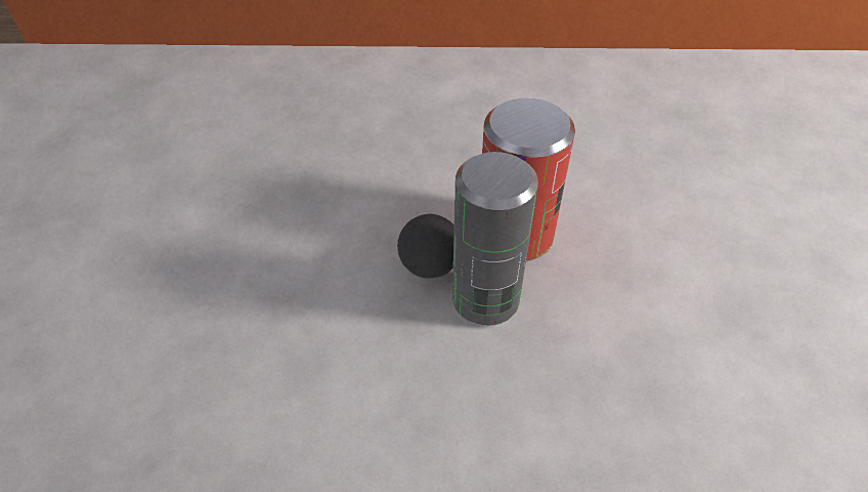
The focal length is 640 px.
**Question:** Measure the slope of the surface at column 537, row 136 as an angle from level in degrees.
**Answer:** 0°.

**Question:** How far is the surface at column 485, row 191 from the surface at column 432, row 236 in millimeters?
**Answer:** 99 mm.

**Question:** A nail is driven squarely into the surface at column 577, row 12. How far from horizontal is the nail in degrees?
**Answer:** 0°.

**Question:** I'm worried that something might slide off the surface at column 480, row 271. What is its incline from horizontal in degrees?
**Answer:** 90°.

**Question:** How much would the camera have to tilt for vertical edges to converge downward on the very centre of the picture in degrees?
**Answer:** 41°.

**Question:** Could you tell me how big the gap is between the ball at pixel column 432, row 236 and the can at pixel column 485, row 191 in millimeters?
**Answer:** 4 mm.

